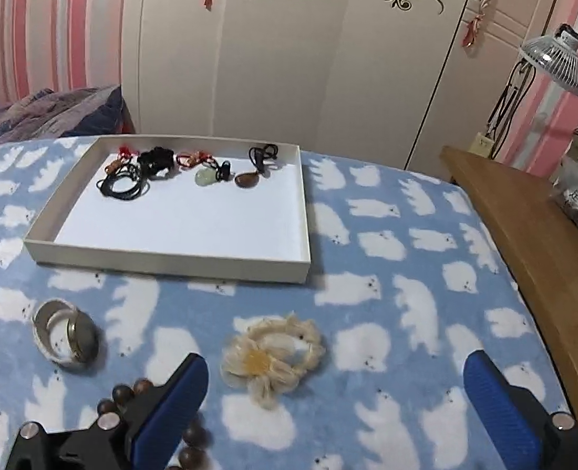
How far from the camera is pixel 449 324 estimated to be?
0.31 m

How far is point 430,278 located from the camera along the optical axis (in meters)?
0.35

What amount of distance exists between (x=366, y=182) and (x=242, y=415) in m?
0.37

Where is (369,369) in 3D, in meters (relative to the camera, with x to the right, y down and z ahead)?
(0.070, 0.120, 0.264)

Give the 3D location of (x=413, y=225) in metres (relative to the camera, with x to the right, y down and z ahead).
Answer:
(0.170, -0.015, 0.421)

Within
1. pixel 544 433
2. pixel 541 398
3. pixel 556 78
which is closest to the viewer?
pixel 544 433

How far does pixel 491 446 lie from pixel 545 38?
2.621 feet

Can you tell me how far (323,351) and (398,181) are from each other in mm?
340

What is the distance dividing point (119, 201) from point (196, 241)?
0.13 meters

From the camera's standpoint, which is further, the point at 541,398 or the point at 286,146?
the point at 286,146

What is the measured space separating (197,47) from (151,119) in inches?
13.16

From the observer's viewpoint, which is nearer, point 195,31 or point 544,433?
point 544,433

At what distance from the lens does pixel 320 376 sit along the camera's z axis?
0.26 m

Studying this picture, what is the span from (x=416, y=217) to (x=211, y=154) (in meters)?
0.32

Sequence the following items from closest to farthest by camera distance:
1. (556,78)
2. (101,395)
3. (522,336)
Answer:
(101,395) → (522,336) → (556,78)

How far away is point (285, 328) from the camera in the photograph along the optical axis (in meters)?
0.28

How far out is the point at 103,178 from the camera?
0.41 m

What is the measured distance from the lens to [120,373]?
0.752ft

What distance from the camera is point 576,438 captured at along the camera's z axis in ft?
0.14

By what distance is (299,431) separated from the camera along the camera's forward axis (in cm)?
21.8

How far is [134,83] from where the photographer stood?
103.3 cm

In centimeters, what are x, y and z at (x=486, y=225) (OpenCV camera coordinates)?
(34.6, -2.3, 49.7)

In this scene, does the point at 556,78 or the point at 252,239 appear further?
the point at 556,78
